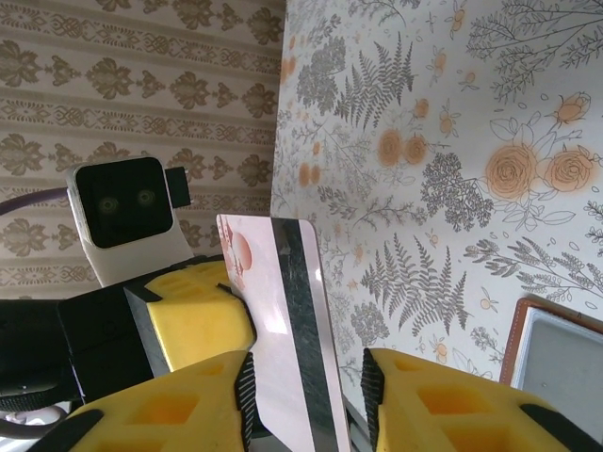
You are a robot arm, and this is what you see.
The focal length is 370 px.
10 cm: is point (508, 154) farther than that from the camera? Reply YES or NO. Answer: YES.
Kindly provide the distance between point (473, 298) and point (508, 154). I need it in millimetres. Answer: They're about 117 mm apart.
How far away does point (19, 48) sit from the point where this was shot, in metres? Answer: I'd estimate 0.574 m.
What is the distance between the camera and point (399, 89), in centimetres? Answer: Approximately 38.2 cm.
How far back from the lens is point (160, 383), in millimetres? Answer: Around 73 mm.
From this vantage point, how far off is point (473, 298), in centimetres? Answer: Estimated at 30.1 cm.
